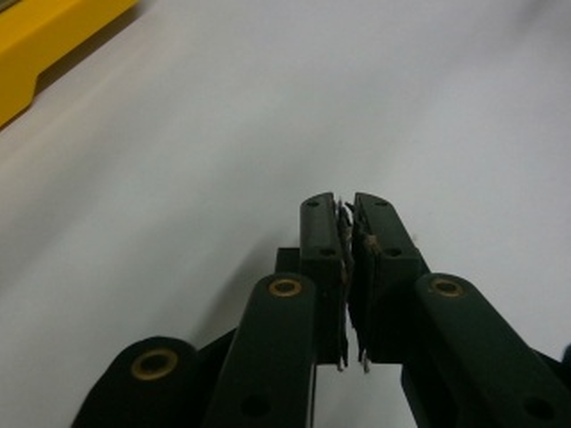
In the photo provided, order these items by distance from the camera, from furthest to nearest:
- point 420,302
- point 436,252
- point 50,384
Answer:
point 436,252 → point 50,384 → point 420,302

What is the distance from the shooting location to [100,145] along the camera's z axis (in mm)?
148

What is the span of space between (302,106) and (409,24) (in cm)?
7.8

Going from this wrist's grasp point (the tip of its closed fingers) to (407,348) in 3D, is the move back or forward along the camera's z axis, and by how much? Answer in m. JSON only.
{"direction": "back", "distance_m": 0.035}

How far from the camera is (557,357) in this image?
0.379 feet

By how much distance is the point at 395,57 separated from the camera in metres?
0.18

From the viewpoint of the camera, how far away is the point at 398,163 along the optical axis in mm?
149

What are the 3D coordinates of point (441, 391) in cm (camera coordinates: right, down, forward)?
(2.6, 3.0, 6.3)

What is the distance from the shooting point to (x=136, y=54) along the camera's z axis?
0.562 ft

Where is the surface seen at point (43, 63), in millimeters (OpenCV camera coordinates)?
(-91, -57, 151)

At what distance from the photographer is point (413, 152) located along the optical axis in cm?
15.2

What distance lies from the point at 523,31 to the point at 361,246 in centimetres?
17.7

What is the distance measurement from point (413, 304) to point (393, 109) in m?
0.11

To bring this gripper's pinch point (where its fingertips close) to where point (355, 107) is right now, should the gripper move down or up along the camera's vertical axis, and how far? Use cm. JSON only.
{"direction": "up", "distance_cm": 5.2}

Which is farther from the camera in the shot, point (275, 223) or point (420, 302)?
point (275, 223)

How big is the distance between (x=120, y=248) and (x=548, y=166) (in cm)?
16.5

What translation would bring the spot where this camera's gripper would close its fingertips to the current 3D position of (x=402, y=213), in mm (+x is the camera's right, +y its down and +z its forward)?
(27, -8, 26)

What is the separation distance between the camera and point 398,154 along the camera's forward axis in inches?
5.95

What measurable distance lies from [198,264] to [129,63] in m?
0.10

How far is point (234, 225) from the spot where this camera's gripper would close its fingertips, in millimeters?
40

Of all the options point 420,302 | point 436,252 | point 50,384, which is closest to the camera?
point 420,302

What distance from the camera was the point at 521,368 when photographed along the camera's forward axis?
5.2cm

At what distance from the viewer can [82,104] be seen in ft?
0.52

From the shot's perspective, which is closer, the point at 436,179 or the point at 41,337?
the point at 41,337

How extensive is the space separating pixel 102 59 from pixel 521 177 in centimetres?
18.1

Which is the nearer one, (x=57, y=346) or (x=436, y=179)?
(x=57, y=346)

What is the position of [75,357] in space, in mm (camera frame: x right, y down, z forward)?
(-60, 41, 114)
